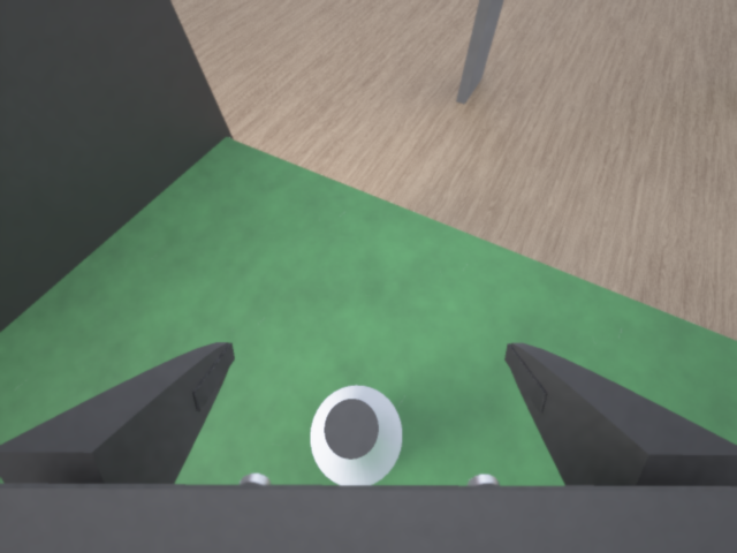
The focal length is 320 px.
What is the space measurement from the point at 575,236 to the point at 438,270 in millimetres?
1062

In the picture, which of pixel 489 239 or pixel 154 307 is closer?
pixel 154 307

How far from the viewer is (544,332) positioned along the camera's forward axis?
377 millimetres

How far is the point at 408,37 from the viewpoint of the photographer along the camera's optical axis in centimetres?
196.8

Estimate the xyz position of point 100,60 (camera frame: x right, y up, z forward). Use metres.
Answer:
(-0.310, 0.250, 0.366)

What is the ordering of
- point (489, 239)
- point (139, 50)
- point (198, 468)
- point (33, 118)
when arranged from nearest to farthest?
point (198, 468) → point (33, 118) → point (139, 50) → point (489, 239)

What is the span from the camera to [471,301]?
399 millimetres

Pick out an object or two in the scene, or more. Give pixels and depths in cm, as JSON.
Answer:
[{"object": "bottle", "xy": [356, 436], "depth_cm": 17.0}]

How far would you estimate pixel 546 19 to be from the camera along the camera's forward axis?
2048mm

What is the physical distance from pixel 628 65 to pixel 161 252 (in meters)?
2.477

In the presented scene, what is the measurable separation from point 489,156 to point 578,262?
0.608 meters

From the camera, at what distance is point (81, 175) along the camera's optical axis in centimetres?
39.6

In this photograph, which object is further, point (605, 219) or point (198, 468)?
point (605, 219)

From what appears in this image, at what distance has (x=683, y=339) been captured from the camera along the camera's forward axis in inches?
14.55

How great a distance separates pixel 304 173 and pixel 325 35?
2024 mm

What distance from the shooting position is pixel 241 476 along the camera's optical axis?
0.312 m

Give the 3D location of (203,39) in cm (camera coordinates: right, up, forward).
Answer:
(-105.0, 150.3, 200.5)

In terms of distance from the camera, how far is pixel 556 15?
206.8cm
